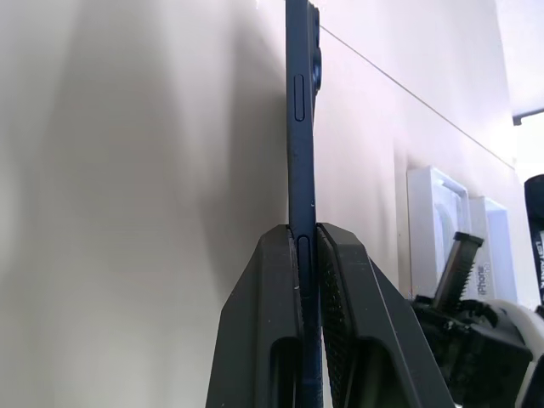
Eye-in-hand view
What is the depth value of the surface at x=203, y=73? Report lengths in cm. 15.8 centimetres
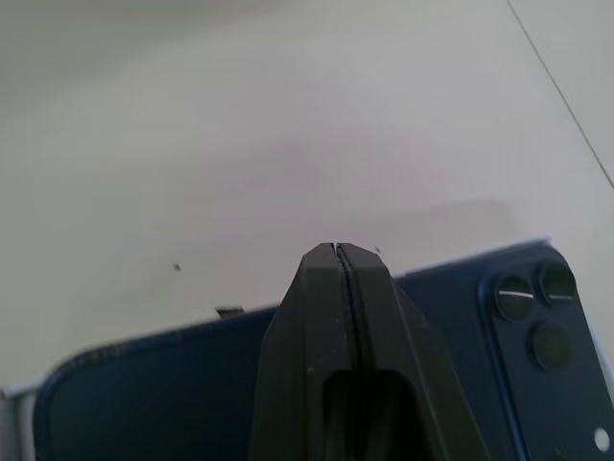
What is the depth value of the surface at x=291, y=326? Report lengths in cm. 6.6 centimetres
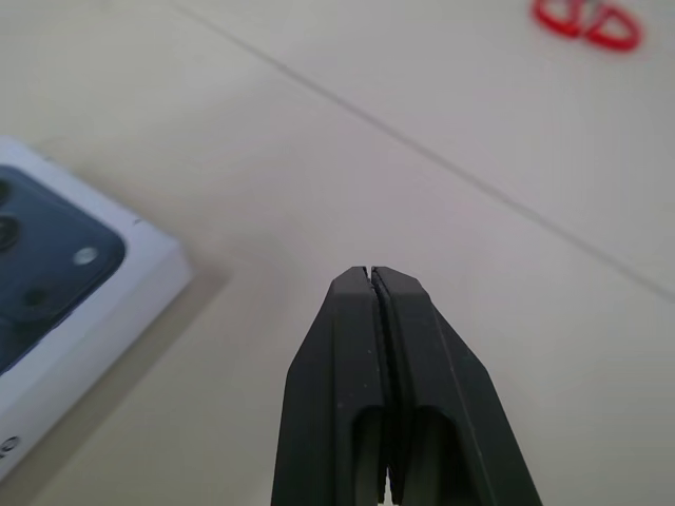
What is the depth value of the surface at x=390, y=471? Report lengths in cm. 6.7 centimetres
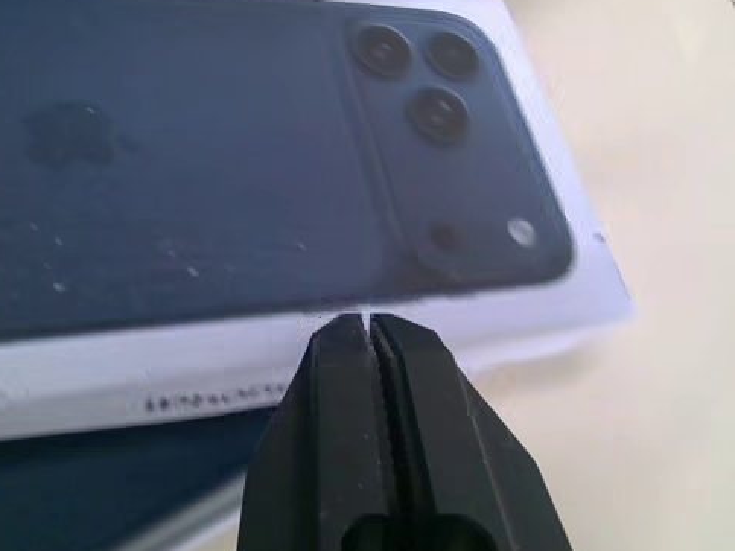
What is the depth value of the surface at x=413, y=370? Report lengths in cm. 7.3 centimetres
